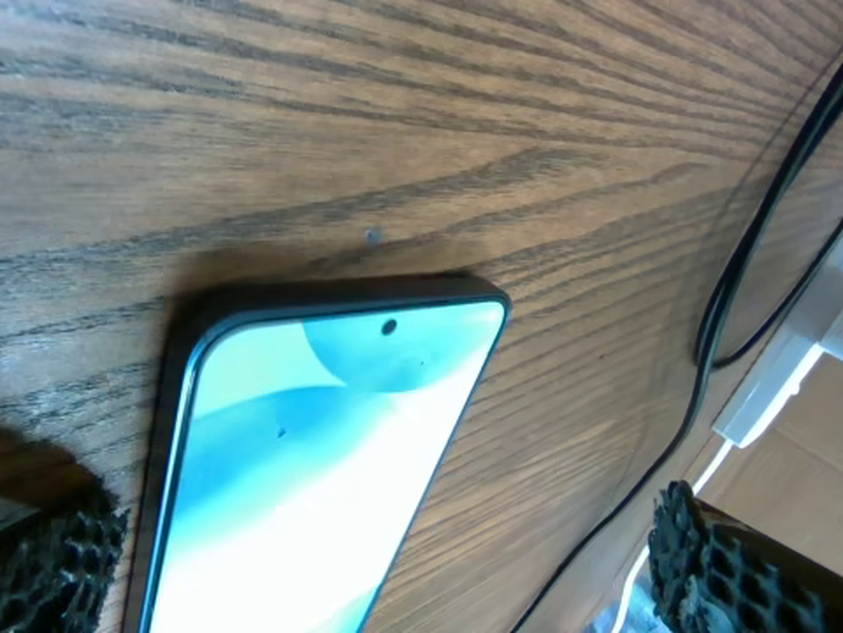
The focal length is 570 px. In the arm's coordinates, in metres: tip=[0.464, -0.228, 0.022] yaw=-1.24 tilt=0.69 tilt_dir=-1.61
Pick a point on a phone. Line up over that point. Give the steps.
Phone: at (318, 459)
Going straight down, the gripper lands at: (314, 436)
Offset right in the image ≈ 0.001 m
Offset up in the image ≈ -0.008 m
Image right, in the arm's axes = (cos(yaw), sin(yaw)) = (cos(-1.24), sin(-1.24)) = (0.325, -0.946)
Image up, in the arm's axes = (-sin(yaw), cos(yaw)) = (0.946, 0.325)
Move = offset right * image right + offset up * image up = 0.001 * (0.325, -0.946) + (-0.008) * (0.946, 0.325) = (-0.007, -0.004) m
Goal = tip + move = (0.464, -0.228) + (-0.007, -0.004) = (0.457, -0.232) m
Distance to move = sqrt((-0.007)^2 + (-0.004)^2) = 0.008 m
Lined up before the move (within 0.02 m)? 0.008 < 0.02, so yes
